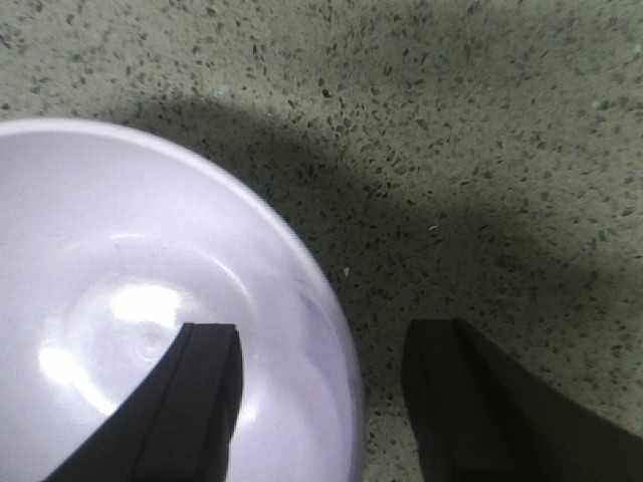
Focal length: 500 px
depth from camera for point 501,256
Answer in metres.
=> About 0.165 metres
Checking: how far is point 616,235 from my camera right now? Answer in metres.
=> About 0.165 metres
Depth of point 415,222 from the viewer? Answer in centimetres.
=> About 16.4 centimetres
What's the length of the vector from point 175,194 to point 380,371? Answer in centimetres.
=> About 9.1 centimetres
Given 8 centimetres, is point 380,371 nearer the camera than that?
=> No
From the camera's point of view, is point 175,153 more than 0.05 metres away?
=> Yes
